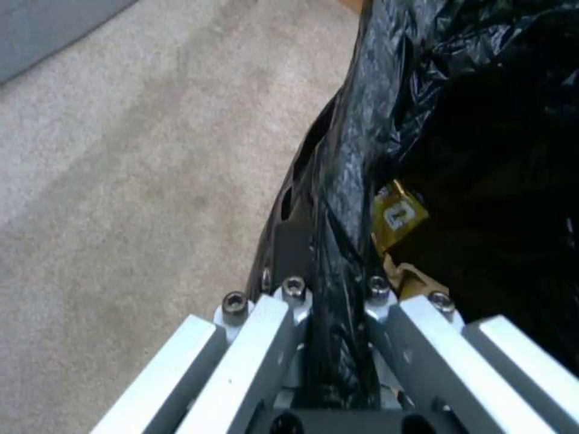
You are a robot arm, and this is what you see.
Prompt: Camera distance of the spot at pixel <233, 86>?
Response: Approximately 591 millimeters

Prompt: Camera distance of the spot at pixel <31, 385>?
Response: Approximately 306 millimeters

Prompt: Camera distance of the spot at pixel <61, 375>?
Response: Approximately 317 millimeters

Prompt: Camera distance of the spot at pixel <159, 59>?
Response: Approximately 554 millimeters

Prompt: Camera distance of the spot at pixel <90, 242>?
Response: Approximately 383 millimeters

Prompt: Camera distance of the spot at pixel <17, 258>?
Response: Approximately 349 millimeters

